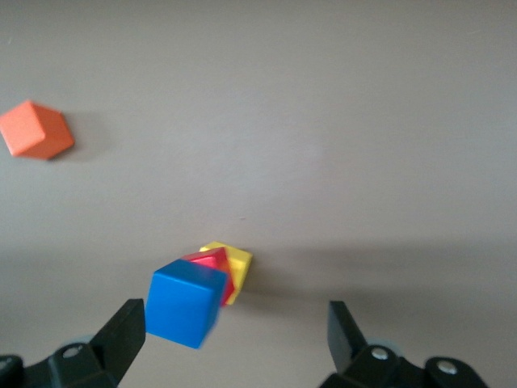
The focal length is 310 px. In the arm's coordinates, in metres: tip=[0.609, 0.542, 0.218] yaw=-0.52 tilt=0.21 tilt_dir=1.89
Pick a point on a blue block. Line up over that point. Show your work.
Blue block: pixel (186, 291)
Where the gripper would land: (278, 248)
Offset right in the image ≈ -0.055 m
Offset up in the image ≈ -0.010 m
Image right, in the arm's axes = (cos(yaw), sin(yaw)) = (cos(-0.52), sin(-0.52)) = (0.868, -0.497)
Image up, in the arm's axes = (-sin(yaw), cos(yaw)) = (0.497, 0.868)
Move = offset right × image right + offset up × image up = -0.055 × (0.868, -0.497) + (-0.010) × (0.497, 0.868) = (-0.053, 0.019) m
Target = tip + move = (0.609, 0.542) + (-0.053, 0.019) = (0.556, 0.561) m
Distance to move = √((-0.053)² + 0.019²) = 0.056 m
Lined up already (within 0.02 m)? 0.056 ≥ 0.02, so no
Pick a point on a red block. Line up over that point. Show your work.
Red block: pixel (214, 259)
Where the gripper would land: (278, 248)
Offset right in the image ≈ -0.053 m
Offset up in the image ≈ 0.003 m
Image right, in the arm's axes = (cos(yaw), sin(yaw)) = (cos(-0.52), sin(-0.52)) = (0.868, -0.497)
Image up, in the arm's axes = (-sin(yaw), cos(yaw)) = (0.497, 0.868)
Move = offset right × image right + offset up × image up = -0.053 × (0.868, -0.497) + 0.003 × (0.497, 0.868) = (-0.045, 0.029) m
Target = tip + move = (0.609, 0.542) + (-0.045, 0.029) = (0.564, 0.571) m
Distance to move = √((-0.045)² + 0.029²) = 0.054 m
Lined up already (within 0.02 m)? 0.054 ≥ 0.02, so no
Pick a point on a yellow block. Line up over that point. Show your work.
Yellow block: pixel (239, 259)
Where the gripper would land: (278, 248)
Offset right in the image ≈ -0.043 m
Offset up in the image ≈ -0.009 m
Image right, in the arm's axes = (cos(yaw), sin(yaw)) = (cos(-0.52), sin(-0.52)) = (0.868, -0.497)
Image up, in the arm's axes = (-sin(yaw), cos(yaw)) = (0.497, 0.868)
Move = offset right × image right + offset up × image up = -0.043 × (0.868, -0.497) + (-0.009) × (0.497, 0.868) = (-0.042, 0.014) m
Target = tip + move = (0.609, 0.542) + (-0.042, 0.014) = (0.567, 0.556) m
Distance to move = √((-0.042)² + 0.014²) = 0.044 m
Lined up already (within 0.02 m)? 0.044 ≥ 0.02, so no
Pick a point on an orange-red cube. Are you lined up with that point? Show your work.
Orange-red cube: pixel (35, 131)
Where the gripper would land: (278, 248)
Offset right in the image ≈ -0.279 m
Offset up in the image ≈ 0.143 m
Image right, in the arm's axes = (cos(yaw), sin(yaw)) = (cos(-0.52), sin(-0.52)) = (0.868, -0.497)
Image up, in the arm's axes = (-sin(yaw), cos(yaw)) = (0.497, 0.868)
Move = offset right × image right + offset up × image up = -0.279 × (0.868, -0.497) + 0.143 × (0.497, 0.868) = (-0.171, 0.263) m
Target = tip + move = (0.609, 0.542) + (-0.171, 0.263) = (0.438, 0.805) m
Distance to move = √((-0.171)² + 0.263²) = 0.314 m
Lined up (within 0.02 m)? 0.314 ≥ 0.02, so no
